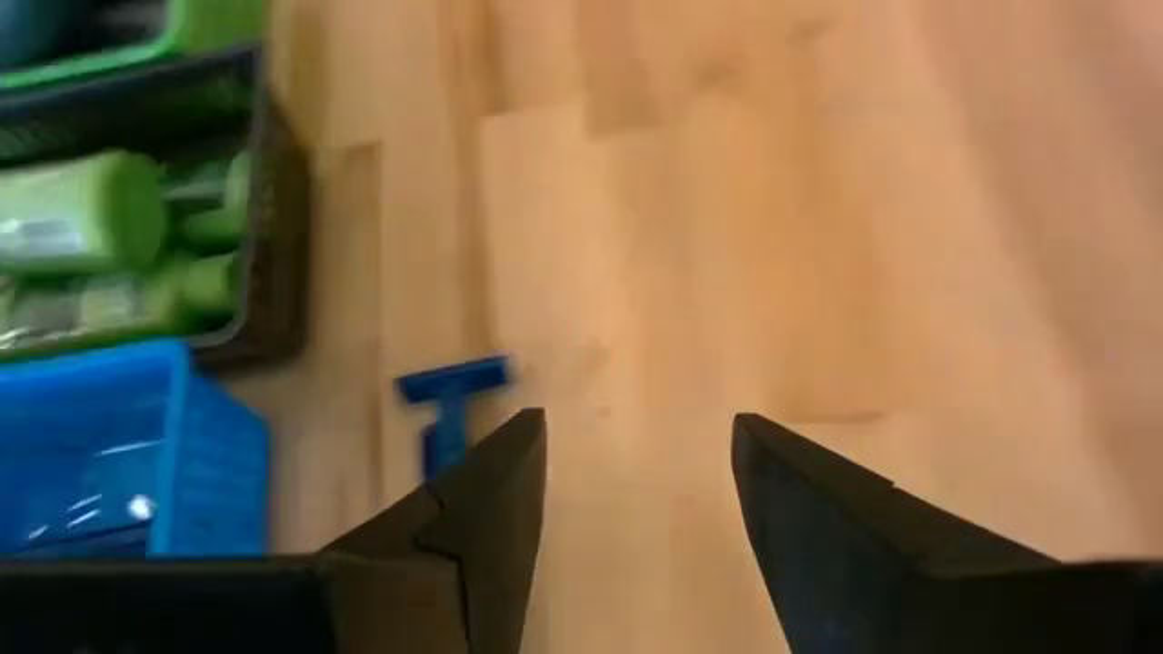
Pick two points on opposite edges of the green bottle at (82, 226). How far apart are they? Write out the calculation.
True size ≈ 3.7 cm
Edge pixels: (79, 160), (85, 273)
Apparent size = √((85 − 79)² + (273 − 160)²) = 113 px
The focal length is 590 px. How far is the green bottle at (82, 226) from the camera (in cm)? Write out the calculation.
Depth = focal length × true size / apparent size = 590 × 3.7 / 113 = 19.3 cm
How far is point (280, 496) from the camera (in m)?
0.203
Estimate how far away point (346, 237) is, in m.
0.235
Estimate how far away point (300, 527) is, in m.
0.198
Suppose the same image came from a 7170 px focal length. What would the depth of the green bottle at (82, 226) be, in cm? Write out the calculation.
Depth = focal length × true size / apparent size = 7170 × 3.7 / 113 = 234.8 cm
